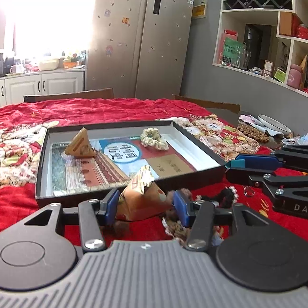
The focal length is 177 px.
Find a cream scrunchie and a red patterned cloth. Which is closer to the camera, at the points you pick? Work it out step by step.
Cream scrunchie: pixel (154, 138), depth ~ 40.5 cm
Red patterned cloth: pixel (6, 206), depth ~ 19.4 cm
Comparison: 19.4 < 40.5
Closer to the camera: red patterned cloth
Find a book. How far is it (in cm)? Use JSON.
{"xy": [122, 151], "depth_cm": 36.1}
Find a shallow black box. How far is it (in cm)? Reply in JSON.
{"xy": [77, 196], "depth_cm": 20.0}
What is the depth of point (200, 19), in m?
1.30
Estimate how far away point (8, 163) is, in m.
0.28
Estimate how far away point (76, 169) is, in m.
0.29
